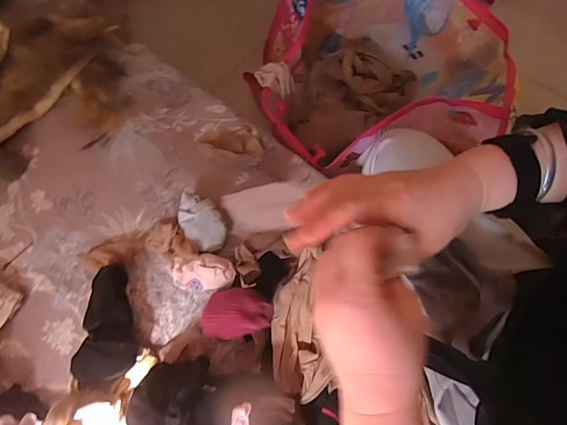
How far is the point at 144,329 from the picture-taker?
527mm

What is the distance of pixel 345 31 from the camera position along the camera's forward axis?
96.2cm

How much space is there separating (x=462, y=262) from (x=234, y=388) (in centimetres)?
28.8

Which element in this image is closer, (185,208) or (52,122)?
(185,208)

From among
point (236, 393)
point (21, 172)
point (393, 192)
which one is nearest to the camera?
point (393, 192)

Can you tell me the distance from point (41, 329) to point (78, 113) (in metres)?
0.308

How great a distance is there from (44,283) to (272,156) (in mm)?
365

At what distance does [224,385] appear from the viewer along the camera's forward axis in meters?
0.457

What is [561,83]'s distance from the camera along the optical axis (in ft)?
3.457

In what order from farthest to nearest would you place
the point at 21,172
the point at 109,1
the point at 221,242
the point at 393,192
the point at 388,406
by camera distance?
the point at 109,1, the point at 21,172, the point at 221,242, the point at 393,192, the point at 388,406

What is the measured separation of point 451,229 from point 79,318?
47.2 cm

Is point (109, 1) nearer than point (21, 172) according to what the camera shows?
No

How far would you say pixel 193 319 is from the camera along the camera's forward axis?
1.740 ft

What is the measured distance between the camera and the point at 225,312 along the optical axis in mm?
464

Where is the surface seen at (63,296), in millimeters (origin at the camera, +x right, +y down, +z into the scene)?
(-295, 113, 541)

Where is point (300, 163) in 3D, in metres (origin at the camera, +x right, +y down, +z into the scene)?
(0.026, -0.075, 0.621)

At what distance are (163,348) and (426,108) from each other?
512 mm

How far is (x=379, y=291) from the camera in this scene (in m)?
0.255

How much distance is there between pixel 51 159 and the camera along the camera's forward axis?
1.969 ft

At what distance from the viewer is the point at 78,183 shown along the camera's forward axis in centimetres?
59.3

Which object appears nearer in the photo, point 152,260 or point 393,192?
point 393,192

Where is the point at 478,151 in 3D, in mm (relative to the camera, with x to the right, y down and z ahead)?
(163, -51, 336)

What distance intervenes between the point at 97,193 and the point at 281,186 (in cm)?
32.0
